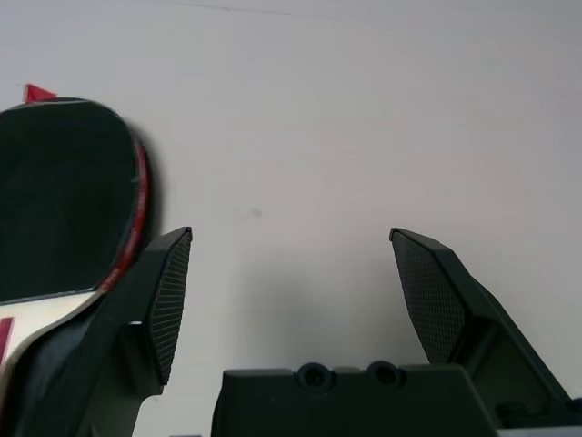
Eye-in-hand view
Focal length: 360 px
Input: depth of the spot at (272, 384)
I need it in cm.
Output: Around 6.2 cm.
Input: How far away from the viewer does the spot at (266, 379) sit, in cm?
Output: 6.3 cm or so.
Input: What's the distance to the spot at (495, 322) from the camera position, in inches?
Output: Around 3.2 in.
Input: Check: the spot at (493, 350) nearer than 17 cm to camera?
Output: Yes
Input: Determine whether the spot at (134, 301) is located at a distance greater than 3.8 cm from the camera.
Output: Yes
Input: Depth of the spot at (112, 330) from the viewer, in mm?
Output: The depth is 76 mm.
